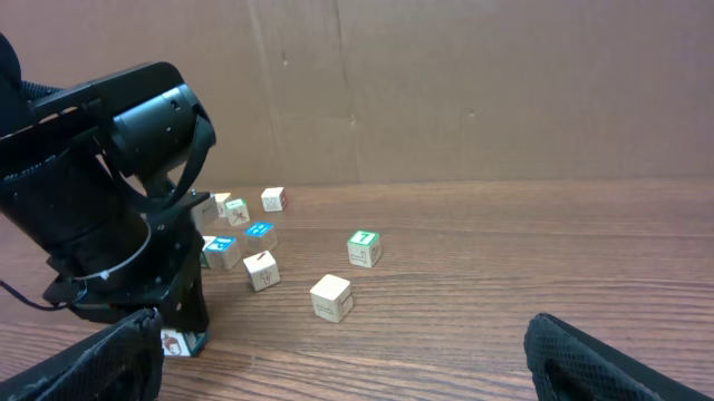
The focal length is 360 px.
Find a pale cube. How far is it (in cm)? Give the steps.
Location: (330, 293)
Edge pixels: (312, 288), (350, 307)
Size in the image = √((350 - 312)² + (307 - 288)²) = 42 px
Physical size ≈ 4.2 cm
Depth = focal length × physical size / size in the image = 360 × 4.2 / 42 = 36.0 cm
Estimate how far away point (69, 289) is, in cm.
25.6
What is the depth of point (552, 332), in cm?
8.6
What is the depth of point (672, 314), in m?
0.31
